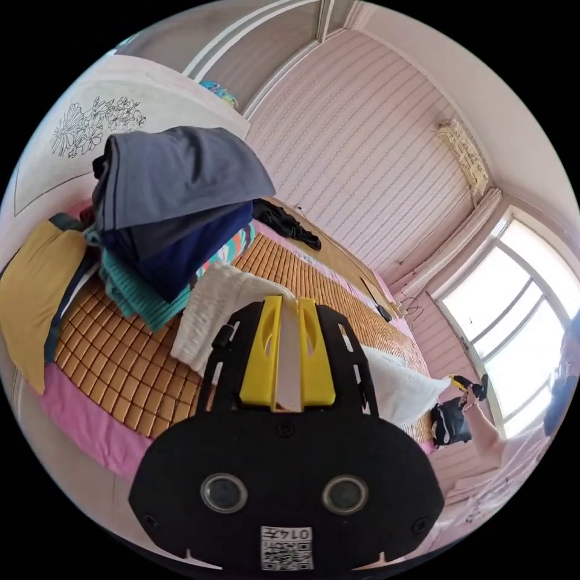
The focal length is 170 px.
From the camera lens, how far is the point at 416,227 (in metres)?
1.776

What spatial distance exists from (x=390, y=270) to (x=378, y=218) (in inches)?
32.93

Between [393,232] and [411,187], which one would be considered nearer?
[411,187]

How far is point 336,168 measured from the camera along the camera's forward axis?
1.453 metres

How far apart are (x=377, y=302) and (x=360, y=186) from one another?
1284 millimetres

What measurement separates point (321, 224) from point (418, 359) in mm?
1711

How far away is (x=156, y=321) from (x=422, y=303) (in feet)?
8.758

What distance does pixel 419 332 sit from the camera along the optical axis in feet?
5.963

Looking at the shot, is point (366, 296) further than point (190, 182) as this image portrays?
Yes

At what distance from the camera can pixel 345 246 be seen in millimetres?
2051

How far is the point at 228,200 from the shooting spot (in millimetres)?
258

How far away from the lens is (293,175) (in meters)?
1.532

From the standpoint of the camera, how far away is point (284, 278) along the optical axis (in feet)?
2.238

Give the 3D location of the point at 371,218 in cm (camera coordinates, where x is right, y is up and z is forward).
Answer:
(96.9, 93.0, 178.0)

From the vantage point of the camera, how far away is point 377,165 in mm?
1367

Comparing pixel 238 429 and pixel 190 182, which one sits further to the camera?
pixel 190 182

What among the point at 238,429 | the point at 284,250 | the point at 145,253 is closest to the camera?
the point at 238,429

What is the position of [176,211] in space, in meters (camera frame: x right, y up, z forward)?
(-0.165, 0.122, 0.195)

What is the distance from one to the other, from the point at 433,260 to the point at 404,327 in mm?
1294

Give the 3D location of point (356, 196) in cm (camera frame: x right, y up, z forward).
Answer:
(73.6, 111.2, 163.0)

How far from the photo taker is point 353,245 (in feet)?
6.659

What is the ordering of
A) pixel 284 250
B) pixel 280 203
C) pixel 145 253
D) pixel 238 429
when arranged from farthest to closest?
pixel 280 203
pixel 284 250
pixel 145 253
pixel 238 429

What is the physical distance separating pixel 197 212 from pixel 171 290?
129 millimetres
